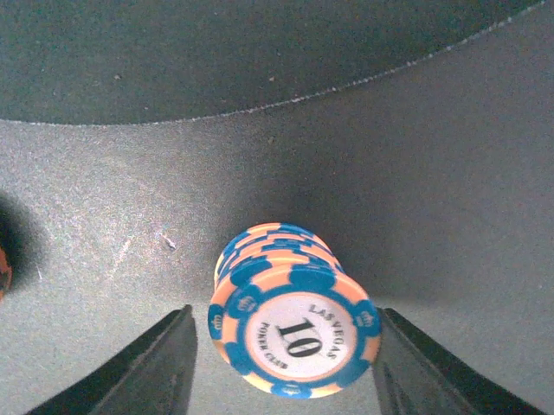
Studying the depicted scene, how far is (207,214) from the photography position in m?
0.104

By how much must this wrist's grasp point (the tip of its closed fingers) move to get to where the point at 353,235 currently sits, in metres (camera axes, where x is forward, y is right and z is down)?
(0.009, 0.022, -0.025)

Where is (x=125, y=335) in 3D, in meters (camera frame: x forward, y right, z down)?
(0.120, -0.053, 0.045)

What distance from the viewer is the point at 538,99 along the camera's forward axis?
9.0 cm

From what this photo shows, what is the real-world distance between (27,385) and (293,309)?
120mm

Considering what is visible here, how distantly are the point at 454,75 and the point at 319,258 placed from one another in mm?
60

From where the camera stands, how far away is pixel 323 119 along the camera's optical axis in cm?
9.4

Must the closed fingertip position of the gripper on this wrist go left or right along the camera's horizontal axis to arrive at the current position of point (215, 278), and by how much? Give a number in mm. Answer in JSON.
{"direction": "left", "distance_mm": 21}

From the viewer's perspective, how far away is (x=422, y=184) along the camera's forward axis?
0.323ft

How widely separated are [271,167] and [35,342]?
0.357ft

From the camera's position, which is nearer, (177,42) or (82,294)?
(177,42)

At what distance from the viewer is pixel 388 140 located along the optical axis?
0.311 feet

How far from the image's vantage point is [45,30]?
0.286 feet

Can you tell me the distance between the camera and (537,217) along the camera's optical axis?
100mm

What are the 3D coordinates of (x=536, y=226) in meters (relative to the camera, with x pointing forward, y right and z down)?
(0.101, 0.079, 0.006)

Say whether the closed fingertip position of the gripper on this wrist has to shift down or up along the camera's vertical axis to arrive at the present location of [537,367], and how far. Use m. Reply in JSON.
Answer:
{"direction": "down", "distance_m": 0.023}

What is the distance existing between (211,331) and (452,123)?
0.085 m

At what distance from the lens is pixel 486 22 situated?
0.083m

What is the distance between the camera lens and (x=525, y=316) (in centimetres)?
11.1

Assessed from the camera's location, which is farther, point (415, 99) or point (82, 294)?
point (82, 294)

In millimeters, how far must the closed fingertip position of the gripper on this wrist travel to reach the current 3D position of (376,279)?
35

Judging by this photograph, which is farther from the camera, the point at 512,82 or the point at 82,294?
the point at 82,294

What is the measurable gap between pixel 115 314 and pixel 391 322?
9.2 centimetres

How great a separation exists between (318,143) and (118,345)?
10.0 centimetres

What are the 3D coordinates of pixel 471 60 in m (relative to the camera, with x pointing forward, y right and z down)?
(0.087, 0.052, -0.039)
